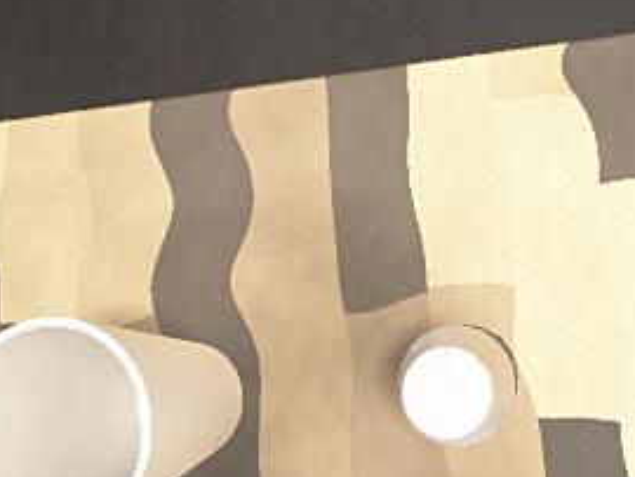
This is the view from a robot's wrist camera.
Input: Depth reading at the cup seen at (78, 428)? Reply in plain English.
Output: Close to 33.2 cm.
Input: closer one? the spot at pixel (438, 421) / the spot at pixel (433, 464)
Reply in plain English.
Output: The spot at pixel (438, 421), it seems.
Input: So how far away from us is the bottle seen at (457, 384) in this picture? Reply in plain English.
Output: Close to 23.7 cm.
Input: How far would I have to move to get from the spot at pixel (259, 48) to the cup seen at (78, 428) in a straight line? Reply in plain English.
Output: I get 98.7 cm.
Input: Please tell me the depth of the spot at pixel (196, 64) as seen from the camera. Reply in plain English.
Output: It's about 126.1 cm away.
Input: Out of the spot at pixel (462, 38) and the spot at pixel (31, 106), which is closer in? Reply in plain English.
Output: Pretty sure it's the spot at pixel (462, 38).
